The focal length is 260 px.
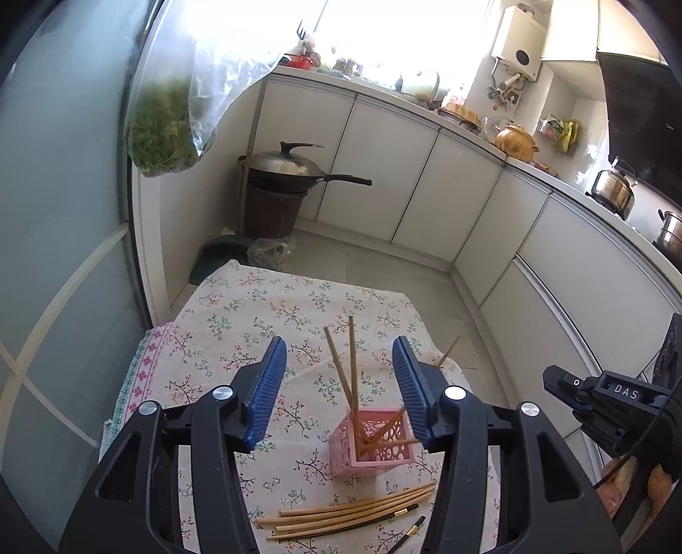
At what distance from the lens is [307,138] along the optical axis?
1.04m

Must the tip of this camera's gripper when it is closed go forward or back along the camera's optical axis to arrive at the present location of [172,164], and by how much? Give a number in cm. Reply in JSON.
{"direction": "forward", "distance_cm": 5.2}

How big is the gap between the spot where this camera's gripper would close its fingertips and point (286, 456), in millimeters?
275

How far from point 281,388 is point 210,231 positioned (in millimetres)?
792

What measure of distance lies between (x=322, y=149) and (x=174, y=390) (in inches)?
42.63

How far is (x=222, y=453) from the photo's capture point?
0.169 feet

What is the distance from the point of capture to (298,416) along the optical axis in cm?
35.2

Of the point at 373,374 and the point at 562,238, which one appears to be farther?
the point at 562,238

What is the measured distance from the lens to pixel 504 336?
921mm

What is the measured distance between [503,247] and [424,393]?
3.960 ft

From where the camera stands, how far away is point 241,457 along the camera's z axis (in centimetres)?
27.2

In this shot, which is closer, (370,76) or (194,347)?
(194,347)

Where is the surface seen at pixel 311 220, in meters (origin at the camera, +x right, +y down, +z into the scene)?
(-0.150, -0.293, 1.303)

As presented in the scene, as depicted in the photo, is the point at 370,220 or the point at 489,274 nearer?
the point at 489,274

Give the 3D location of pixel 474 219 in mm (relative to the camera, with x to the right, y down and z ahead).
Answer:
(723, -321, 1270)

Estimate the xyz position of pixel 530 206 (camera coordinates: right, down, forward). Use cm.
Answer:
(81.3, -30.8, 88.6)

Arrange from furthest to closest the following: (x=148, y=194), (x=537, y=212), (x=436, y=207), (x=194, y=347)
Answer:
(x=436, y=207)
(x=537, y=212)
(x=194, y=347)
(x=148, y=194)

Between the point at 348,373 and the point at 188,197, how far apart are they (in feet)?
2.14

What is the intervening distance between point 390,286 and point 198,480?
1.21 metres

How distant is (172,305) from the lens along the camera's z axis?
0.73 metres

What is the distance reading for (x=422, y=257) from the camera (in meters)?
1.44

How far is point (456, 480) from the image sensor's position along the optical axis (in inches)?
1.75

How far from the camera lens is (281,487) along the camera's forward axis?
256mm

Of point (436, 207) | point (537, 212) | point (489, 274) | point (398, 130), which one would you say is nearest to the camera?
point (537, 212)

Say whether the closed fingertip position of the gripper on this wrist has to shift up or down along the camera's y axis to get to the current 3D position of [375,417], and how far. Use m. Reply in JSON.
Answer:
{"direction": "down", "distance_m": 0.141}

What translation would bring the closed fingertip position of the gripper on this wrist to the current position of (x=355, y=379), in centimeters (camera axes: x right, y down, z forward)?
(1.5, 7.1, 13.1)

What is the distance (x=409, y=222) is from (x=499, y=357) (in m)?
0.79
